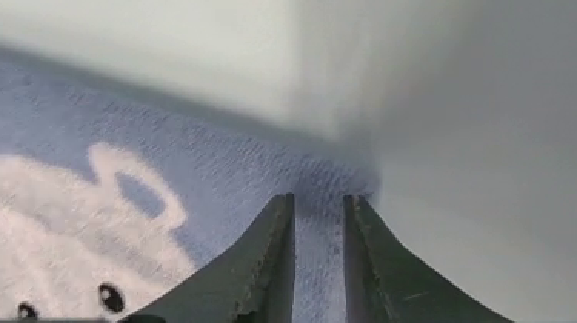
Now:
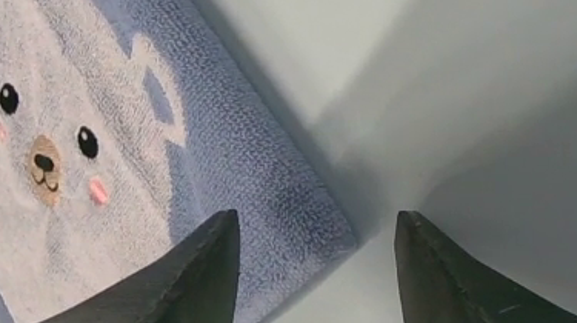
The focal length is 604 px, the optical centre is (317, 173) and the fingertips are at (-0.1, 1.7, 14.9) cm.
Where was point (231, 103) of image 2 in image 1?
[195, 139]
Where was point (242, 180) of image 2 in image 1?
[242, 194]
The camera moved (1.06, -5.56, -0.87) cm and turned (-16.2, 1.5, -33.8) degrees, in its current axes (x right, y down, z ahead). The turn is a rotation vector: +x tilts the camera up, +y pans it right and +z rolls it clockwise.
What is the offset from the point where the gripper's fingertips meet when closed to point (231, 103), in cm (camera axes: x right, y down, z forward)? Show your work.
Same point in image 1: (195, 139)
Lens distortion: small
Corrected for the turn = (195, 139) rotated by (16.2, -1.5, 33.8) degrees = (264, -104)
Parallax in y = -104 - 103 = -207 px
Pixels from centre = -104 - 173 = -277 px
Depth = (focal length * move down - pixels from centre * move ahead) / parallax = (604 * (-5.56) - (-277) * (-0.87)) / (-207) = (-3358.24 - 240.99) / (-207) = -3599.23 / (-207) = 17.4 cm
Right of the camera = (x - centre x) * depth / focal length = (231 - 317) * 17.4 / 604 = -2.5 cm
Down from the camera = (y - centre y) * depth / focal length = (103 - 173) * 17.4 / 604 = -2.0 cm
Offset = (right, down, depth) - fingertips = (-2.5, -2.0, 17.4) - (-0.1, 1.7, 14.9) = (-2.4, -3.7, 2.5) cm
Between the fingers? no
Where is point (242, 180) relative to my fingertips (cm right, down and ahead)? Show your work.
Same point in image 1: (242, 194)
Lens distortion: small
Corrected for the turn = (242, 194) rotated by (16.2, -1.5, 33.8) degrees = (275, -23)
Parallax in y = -23 - 180 = -203 px
Pixels from centre = -23 - 173 = -196 px
Depth = (focal length * move down - pixels from centre * move ahead) / parallax = (604 * (-5.56) - (-196) * (-0.87)) / (-203) = (-3358.24 - 170.52) / (-203) = -3528.76 / (-203) = 17.4 cm
Right of the camera = (x - centre x) * depth / focal length = (242 - 317) * 17.4 / 604 = -2.2 cm
Down from the camera = (y - centre y) * depth / focal length = (180 - 173) * 17.4 / 604 = 0.2 cm
Offset = (right, down, depth) - fingertips = (-2.2, 0.2, 17.4) - (-0.1, 1.7, 14.9) = (-2.1, -1.5, 2.5) cm
Between the fingers? no
